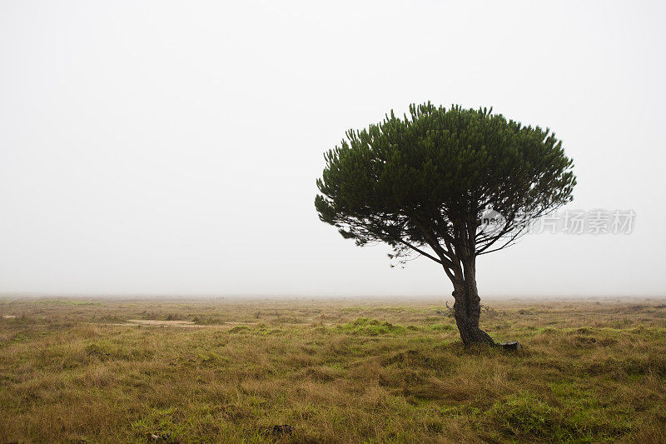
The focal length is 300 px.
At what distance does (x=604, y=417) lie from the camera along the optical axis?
6.53 meters

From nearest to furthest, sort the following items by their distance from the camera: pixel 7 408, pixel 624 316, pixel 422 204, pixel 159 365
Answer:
1. pixel 7 408
2. pixel 159 365
3. pixel 422 204
4. pixel 624 316

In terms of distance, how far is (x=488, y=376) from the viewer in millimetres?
9453

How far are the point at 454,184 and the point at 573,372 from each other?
7.55 metres

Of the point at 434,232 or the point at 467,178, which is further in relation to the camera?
the point at 434,232

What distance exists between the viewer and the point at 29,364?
36.8 ft

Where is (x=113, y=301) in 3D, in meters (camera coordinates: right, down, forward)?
(-58.60, 21.13, 79.94)

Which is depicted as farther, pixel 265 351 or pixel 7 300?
pixel 7 300

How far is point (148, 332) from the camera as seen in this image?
19.4 m

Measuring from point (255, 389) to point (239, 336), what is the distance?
10577mm

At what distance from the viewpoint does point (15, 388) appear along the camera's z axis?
8.77m

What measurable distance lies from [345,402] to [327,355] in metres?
6.34

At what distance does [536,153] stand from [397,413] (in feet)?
39.3

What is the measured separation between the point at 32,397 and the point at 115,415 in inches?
139

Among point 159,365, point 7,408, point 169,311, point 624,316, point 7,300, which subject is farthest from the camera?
point 7,300

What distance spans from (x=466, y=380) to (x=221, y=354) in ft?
33.2

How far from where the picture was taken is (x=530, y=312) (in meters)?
32.1

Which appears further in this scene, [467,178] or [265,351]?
[265,351]

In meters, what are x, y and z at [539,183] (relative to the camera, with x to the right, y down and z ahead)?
(9.41, -1.74, 13.61)

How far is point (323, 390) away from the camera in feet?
28.1

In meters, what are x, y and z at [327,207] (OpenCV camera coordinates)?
(-0.29, -0.81, 16.23)

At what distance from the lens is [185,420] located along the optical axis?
675cm

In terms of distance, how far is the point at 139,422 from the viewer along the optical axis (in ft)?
21.6
